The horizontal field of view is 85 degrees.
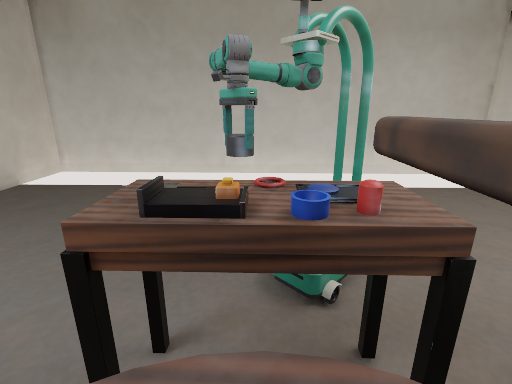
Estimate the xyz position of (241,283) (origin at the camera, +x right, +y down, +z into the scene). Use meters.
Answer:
(-0.094, 0.595, 1.802)

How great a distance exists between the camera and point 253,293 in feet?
5.59

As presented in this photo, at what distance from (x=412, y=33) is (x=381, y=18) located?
0.54m

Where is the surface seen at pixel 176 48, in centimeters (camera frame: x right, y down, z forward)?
(-125.8, -227.0, 438.6)

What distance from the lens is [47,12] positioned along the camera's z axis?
429.2cm

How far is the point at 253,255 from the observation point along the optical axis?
70.0 centimetres

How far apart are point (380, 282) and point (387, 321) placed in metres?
0.50

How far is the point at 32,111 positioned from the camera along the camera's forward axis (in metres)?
4.37

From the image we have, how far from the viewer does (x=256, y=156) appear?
4.84 meters

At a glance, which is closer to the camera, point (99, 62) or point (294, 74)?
point (294, 74)

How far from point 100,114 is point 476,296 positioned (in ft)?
17.61

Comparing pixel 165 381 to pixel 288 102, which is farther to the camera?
pixel 288 102

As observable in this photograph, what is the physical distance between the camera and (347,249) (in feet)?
2.22

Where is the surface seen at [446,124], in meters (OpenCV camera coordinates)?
(0.095, -0.034, 0.138)

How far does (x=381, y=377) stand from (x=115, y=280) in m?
1.95

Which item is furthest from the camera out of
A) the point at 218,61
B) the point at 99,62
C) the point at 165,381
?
the point at 99,62

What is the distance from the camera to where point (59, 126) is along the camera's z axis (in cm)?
478.9

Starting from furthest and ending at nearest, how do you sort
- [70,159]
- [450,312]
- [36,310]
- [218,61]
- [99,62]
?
[70,159] → [99,62] → [36,310] → [218,61] → [450,312]

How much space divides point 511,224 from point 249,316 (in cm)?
284.5

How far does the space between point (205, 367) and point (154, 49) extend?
5050 millimetres

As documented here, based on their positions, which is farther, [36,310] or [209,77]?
[209,77]

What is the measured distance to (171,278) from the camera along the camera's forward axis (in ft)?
6.08

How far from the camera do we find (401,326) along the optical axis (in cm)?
144.6
